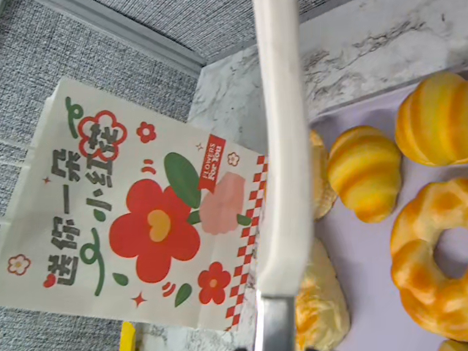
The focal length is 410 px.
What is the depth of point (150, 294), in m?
0.45
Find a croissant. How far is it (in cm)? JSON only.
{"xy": [452, 117], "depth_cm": 29.8}
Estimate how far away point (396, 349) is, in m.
0.32
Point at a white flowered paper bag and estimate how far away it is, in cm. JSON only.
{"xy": [125, 236], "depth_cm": 44.1}
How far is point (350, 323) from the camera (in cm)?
36.7
